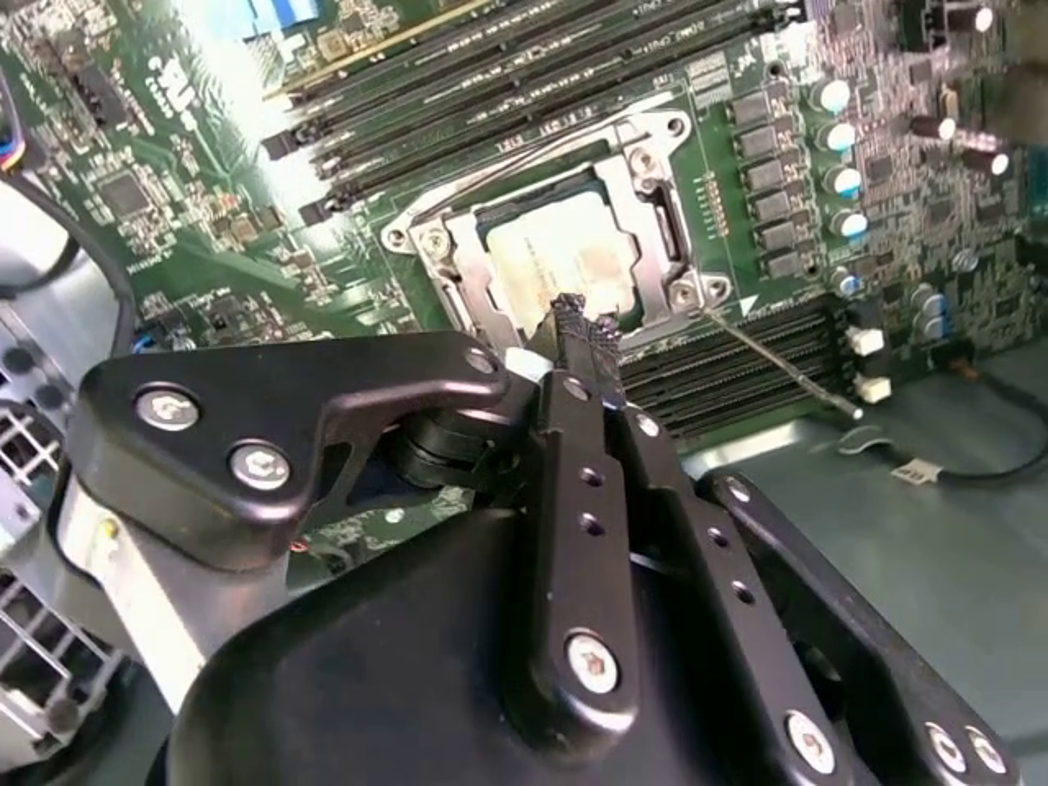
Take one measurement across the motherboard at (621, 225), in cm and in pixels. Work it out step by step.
Actual size ≈ 30.9 cm
Endpoints: (85, 225), (1027, 225)
Size in pixels = 1027 - 85 = 942 px
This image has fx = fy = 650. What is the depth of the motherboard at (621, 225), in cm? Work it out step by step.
Distance from the camera = focal length * actual size / size in pixels = 650 * 30.9 / 942 = 21.3 cm
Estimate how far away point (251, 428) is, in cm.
7.6
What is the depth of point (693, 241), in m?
0.21
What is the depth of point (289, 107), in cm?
19.1
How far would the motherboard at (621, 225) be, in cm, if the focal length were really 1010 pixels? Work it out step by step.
Distance from the camera = focal length * actual size / size in pixels = 1010 * 30.9 / 942 = 33.1 cm
